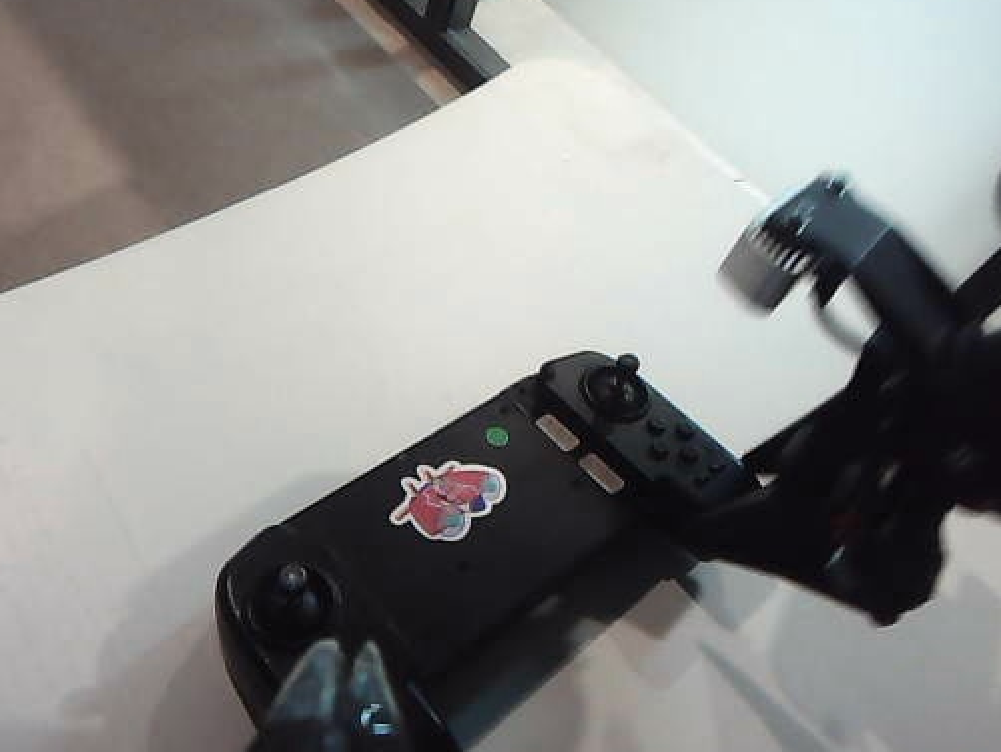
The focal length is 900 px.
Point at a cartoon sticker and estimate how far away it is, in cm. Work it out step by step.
Position in the image: (447, 495)
Edges: (404, 494), (491, 507)
Size in pixels = sqrt((491 - 404)**2 + (507 - 494)**2) = 88 px
True size ~ 3.5 cm
Distance = focal length * true size / size in pixels = 900 * 3.5 / 88 = 35.8 cm
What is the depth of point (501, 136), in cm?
56.1
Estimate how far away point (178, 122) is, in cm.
157.8
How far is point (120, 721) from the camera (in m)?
0.309
